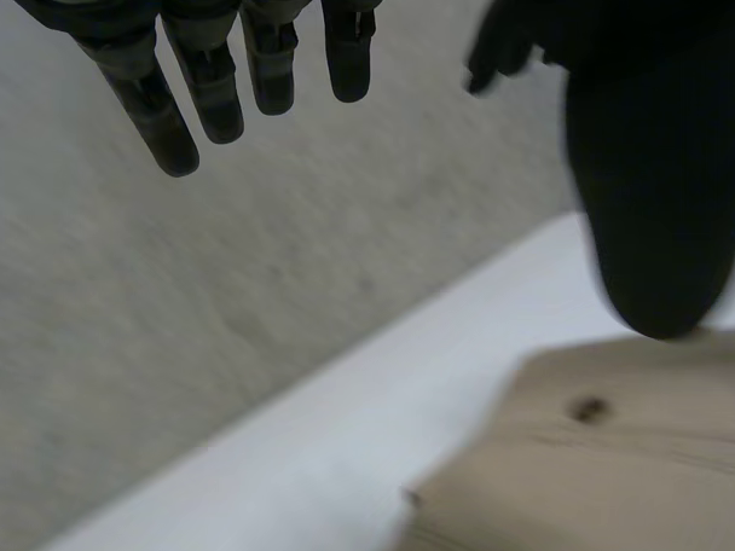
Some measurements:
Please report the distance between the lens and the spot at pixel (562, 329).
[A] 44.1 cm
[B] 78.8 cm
A
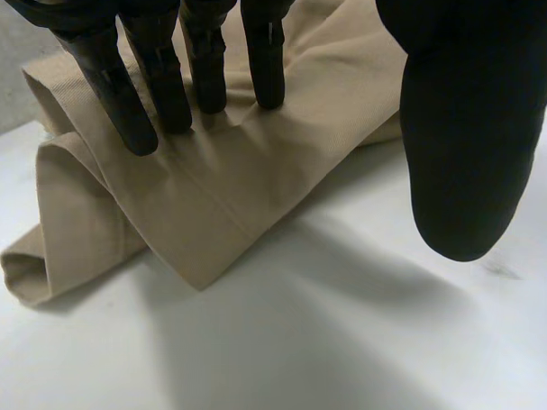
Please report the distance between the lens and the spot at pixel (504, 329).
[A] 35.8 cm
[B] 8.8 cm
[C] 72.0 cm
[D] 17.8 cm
D
